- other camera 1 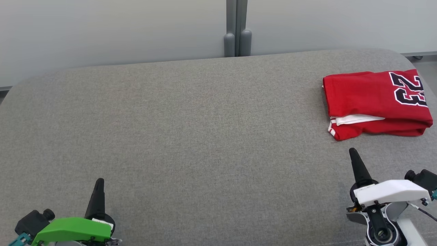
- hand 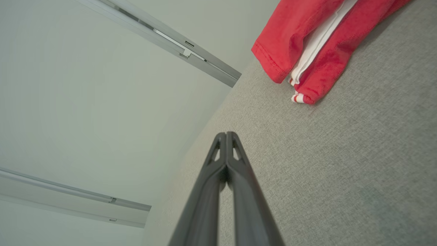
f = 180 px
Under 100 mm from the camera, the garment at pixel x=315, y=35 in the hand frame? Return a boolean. False
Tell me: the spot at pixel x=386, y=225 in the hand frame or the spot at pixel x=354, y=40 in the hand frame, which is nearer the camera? The spot at pixel x=386, y=225 in the hand frame
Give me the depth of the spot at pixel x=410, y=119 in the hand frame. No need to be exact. 122 mm
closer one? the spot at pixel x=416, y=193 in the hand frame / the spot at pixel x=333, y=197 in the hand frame The spot at pixel x=416, y=193 in the hand frame
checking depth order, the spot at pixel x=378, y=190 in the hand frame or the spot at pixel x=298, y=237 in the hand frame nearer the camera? The spot at pixel x=378, y=190 in the hand frame
